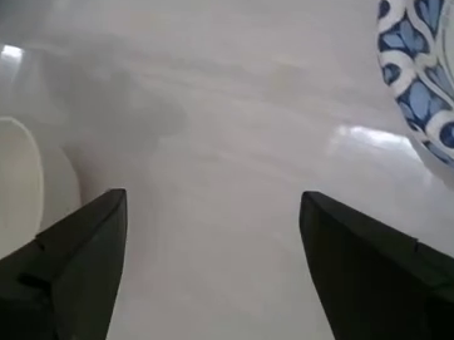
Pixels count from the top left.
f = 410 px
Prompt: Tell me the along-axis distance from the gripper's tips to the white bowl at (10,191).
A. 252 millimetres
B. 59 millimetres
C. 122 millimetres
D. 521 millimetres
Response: A.

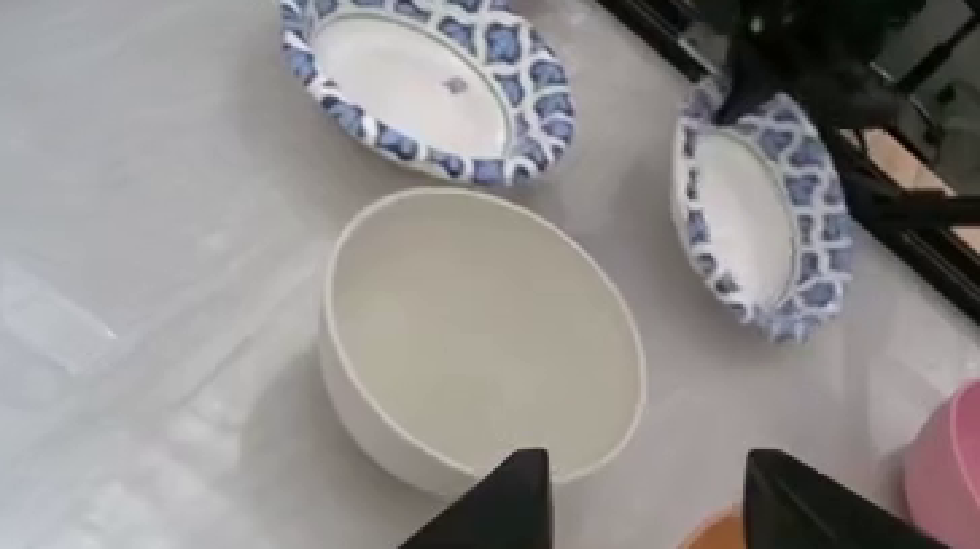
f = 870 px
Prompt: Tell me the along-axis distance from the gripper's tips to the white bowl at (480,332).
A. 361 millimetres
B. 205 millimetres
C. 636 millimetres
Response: A.

